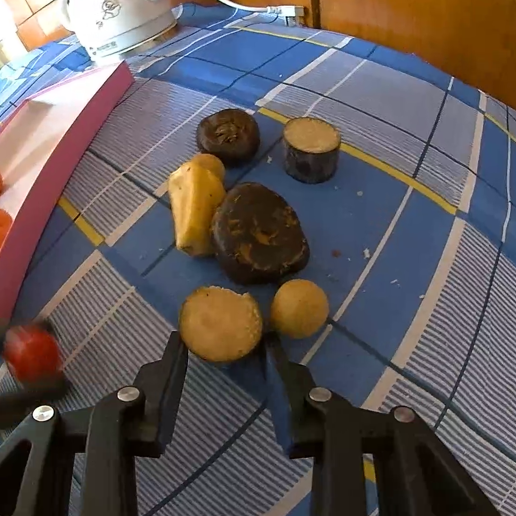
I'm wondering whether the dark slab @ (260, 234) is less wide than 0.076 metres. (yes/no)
Yes
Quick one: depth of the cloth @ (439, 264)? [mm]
126 millimetres
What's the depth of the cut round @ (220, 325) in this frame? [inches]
4.3 inches
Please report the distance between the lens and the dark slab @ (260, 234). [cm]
12.7 centimetres
